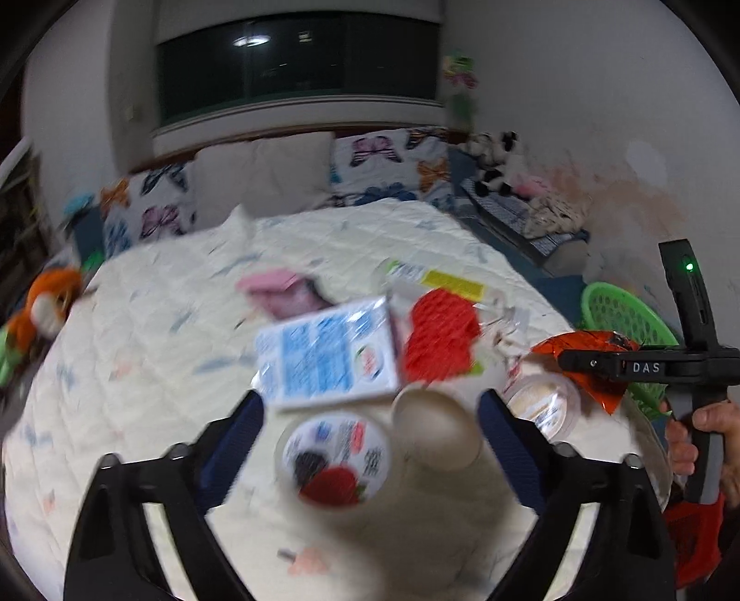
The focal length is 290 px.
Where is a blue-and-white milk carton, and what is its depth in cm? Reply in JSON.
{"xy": [328, 356], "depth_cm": 18.8}
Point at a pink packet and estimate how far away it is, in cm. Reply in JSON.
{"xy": [282, 291], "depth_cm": 19.1}
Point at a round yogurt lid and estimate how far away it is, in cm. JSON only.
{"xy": [335, 457], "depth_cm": 17.6}
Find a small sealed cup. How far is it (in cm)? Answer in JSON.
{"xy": [544, 402], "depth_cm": 19.1}
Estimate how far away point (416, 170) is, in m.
1.10
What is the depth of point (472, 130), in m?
1.42
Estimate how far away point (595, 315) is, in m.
0.41
